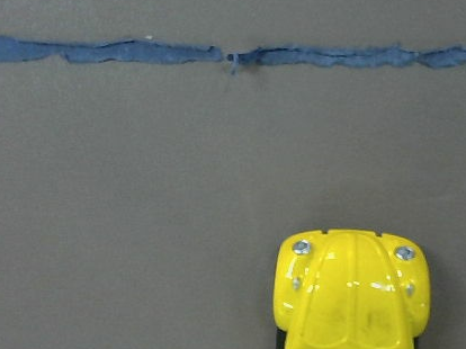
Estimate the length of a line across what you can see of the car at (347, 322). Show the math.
Physical span ≈ 4.3 cm
Endpoints: (276, 322), (427, 322)
Apparent span = 427 − 276 = 151 px
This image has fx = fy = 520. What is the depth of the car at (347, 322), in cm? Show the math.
Distance = focal length × physical span ÷ apparent span = 520 × 4.3 ÷ 151 = 14.8 cm
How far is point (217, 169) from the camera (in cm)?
18.2
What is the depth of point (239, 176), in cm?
18.1
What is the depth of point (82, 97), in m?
0.185
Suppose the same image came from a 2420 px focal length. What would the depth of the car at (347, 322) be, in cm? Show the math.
Distance = focal length × physical span ÷ apparent span = 2420 × 4.3 ÷ 151 = 68.9 cm
